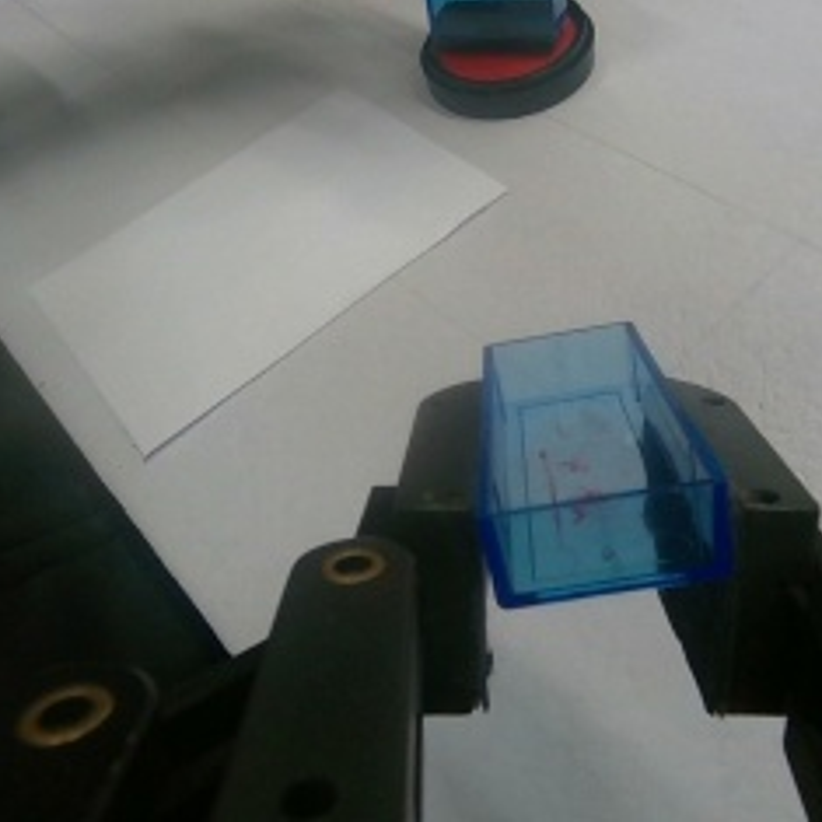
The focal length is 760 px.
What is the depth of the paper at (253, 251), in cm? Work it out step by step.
True size ≈ 14.6 cm
Edge pixels: (88, 373), (415, 133)
Size in the image = sqrt((415 - 88)^2 + (373 - 133)^2) = 406 px
Distance = focal length * true size / size in the image = 760 * 14.6 / 406 = 27.3 cm
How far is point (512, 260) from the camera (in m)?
0.250
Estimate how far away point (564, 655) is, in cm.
17.8
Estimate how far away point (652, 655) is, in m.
0.175
